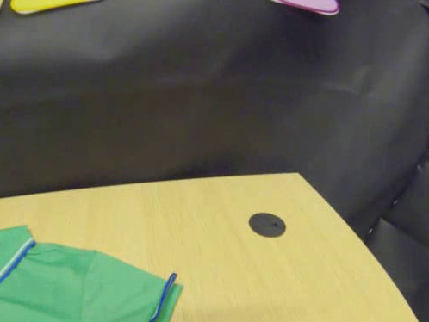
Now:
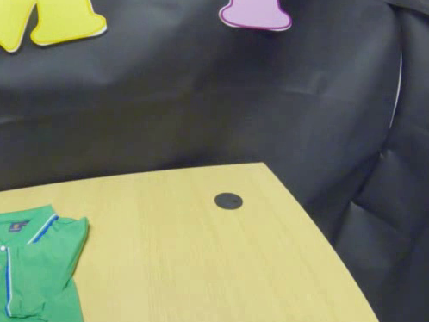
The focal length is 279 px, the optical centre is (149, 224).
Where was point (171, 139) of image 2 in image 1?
[189, 138]
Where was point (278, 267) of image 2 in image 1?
[342, 321]
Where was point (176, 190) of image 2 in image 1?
[195, 207]
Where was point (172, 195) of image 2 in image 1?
[191, 213]
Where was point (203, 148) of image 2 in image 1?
[228, 152]
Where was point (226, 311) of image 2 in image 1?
out of view
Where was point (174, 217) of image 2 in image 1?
[197, 247]
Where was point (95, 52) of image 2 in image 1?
[94, 20]
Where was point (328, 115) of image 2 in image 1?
[371, 120]
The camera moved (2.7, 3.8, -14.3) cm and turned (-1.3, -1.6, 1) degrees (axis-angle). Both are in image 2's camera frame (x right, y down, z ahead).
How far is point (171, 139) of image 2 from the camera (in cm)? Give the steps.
In image 1: (189, 138)
Lens distortion: too large to triangulate
Depth by eye ≈ 56.9 cm
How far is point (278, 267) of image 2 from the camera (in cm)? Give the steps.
In image 1: (342, 321)
Lens distortion: too large to triangulate
Depth by eye ≈ 36.8 cm
